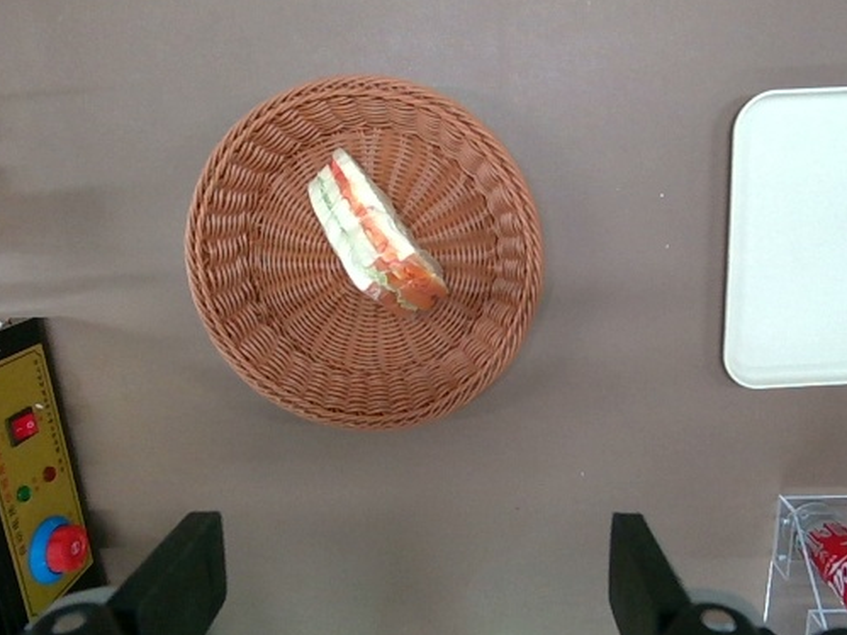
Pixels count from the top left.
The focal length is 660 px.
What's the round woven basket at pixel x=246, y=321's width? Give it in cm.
29.2 centimetres

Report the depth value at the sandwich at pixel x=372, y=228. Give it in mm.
485 millimetres

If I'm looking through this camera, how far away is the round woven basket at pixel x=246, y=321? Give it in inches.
22.8 inches

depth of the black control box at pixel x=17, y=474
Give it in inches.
21.9 inches

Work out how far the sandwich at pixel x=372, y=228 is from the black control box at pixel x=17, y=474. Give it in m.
0.378 metres

